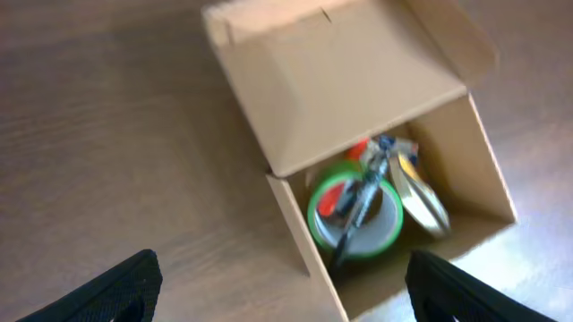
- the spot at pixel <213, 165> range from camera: 31.6 cm
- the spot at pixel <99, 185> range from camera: 29.4 cm
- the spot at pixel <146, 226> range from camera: 30.2 cm
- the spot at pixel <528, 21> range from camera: 40.0 cm
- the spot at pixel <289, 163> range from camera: 23.3 cm
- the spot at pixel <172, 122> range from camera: 30.8 cm
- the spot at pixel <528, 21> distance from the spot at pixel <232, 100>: 42.4 cm
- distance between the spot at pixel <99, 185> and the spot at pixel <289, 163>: 20.4 cm
